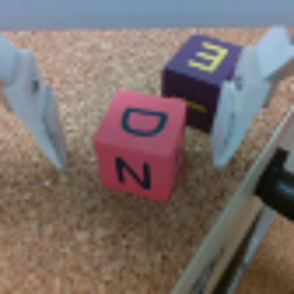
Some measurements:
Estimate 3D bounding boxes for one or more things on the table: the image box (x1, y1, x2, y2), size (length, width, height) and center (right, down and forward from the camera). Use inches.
1. red letter block: [94, 91, 186, 200]; [1.4, 1.3, 1.5]; [0.0, 0.0, 6.9] in

